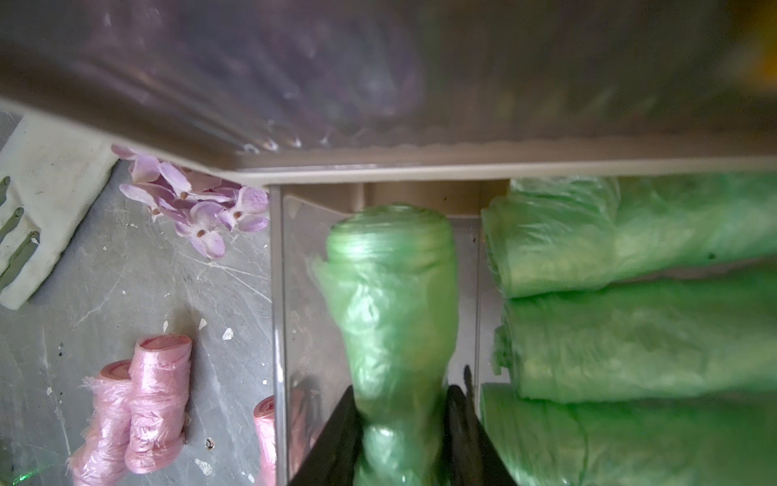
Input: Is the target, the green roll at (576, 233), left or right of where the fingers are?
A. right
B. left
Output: A.
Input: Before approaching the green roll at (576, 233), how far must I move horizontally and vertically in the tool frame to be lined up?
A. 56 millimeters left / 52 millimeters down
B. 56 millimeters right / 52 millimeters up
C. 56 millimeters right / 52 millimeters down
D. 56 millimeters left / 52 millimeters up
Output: B.
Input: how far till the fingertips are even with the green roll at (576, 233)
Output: 17 millimeters
